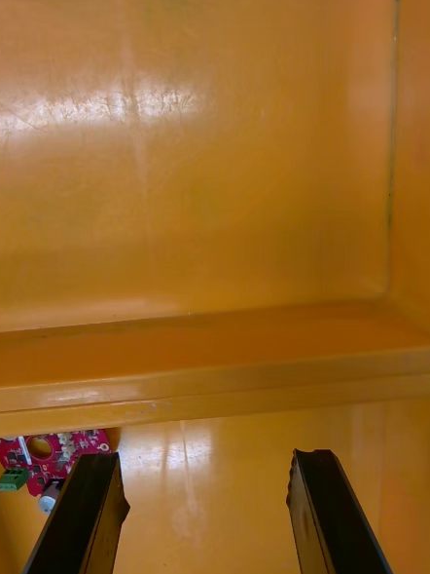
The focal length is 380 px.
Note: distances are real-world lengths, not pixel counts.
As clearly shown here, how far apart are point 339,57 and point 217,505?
32.1cm

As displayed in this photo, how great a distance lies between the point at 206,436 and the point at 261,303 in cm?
10.9

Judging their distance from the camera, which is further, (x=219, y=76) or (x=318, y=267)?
(x=318, y=267)

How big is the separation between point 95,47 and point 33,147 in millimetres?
67

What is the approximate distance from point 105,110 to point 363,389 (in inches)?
8.26

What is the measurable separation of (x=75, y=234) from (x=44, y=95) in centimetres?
8.1

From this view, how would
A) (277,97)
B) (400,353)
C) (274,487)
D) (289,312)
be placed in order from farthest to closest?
(274,487) > (289,312) > (277,97) > (400,353)

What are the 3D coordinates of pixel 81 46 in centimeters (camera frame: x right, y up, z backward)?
(-7.4, 13.3, -20.7)

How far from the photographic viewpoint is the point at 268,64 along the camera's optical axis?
214 mm

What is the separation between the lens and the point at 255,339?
0.22 metres

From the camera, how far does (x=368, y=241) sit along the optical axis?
0.803ft

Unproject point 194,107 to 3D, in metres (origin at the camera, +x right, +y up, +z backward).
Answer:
(-0.012, 0.103, -0.219)

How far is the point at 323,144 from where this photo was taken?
227mm

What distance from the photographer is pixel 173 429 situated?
27.9cm

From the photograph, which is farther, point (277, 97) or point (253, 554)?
point (253, 554)

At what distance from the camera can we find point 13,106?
214 millimetres

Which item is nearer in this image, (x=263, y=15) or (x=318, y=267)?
(x=263, y=15)

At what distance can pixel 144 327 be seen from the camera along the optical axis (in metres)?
0.24

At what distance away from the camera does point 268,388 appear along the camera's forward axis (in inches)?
7.83

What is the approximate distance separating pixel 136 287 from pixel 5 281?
0.08m

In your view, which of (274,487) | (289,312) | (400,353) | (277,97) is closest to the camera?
(400,353)

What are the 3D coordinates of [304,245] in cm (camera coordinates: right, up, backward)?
(5.7, 2.7, -24.4)

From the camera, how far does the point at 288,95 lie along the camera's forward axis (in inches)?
8.61
